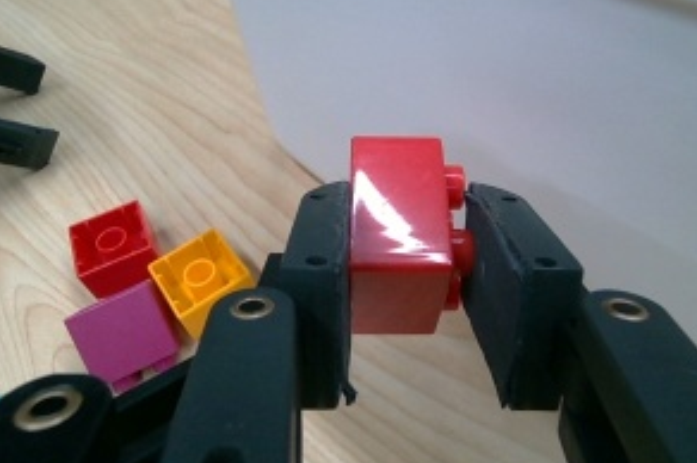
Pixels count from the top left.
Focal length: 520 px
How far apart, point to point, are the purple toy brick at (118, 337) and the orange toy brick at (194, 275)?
Approx. 0.04 m.
